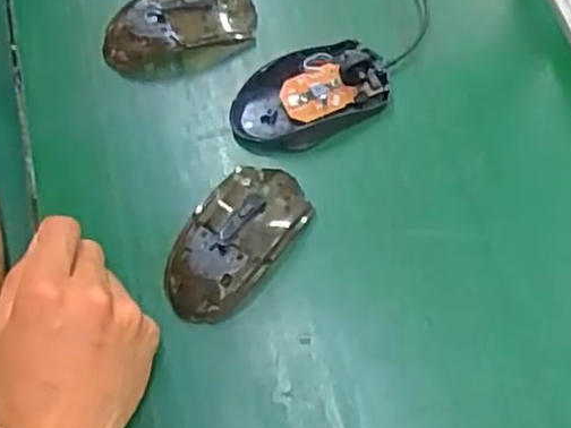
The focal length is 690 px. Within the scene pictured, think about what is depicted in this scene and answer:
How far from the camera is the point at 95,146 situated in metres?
0.51

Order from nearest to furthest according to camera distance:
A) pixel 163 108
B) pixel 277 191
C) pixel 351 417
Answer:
1. pixel 351 417
2. pixel 277 191
3. pixel 163 108

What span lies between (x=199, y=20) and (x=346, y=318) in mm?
240

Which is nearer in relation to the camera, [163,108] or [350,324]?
[350,324]

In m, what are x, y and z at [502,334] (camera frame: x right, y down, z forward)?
(0.135, 0.075, 0.422)

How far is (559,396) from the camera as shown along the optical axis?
1.339ft

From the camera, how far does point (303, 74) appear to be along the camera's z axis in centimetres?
49.7

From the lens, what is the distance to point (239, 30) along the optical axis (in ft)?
1.70

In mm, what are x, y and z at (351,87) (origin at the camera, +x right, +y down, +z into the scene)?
(48, -89, 488)

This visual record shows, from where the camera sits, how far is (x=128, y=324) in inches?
15.08

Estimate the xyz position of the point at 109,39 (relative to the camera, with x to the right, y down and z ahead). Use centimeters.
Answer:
(-12.7, -12.8, 52.2)

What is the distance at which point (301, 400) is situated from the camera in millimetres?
411

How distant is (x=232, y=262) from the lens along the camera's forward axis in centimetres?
42.2

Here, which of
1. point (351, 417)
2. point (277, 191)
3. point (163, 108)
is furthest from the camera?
point (163, 108)

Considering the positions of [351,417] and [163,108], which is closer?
[351,417]

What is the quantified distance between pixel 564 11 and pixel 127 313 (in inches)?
15.38

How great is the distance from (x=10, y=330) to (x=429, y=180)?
0.27 m

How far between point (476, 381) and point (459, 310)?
4.4cm

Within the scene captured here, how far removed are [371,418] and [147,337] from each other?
0.14 meters

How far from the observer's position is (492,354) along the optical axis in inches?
16.47

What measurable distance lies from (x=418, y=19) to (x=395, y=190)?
5.70 inches

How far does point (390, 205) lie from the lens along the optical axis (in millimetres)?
456
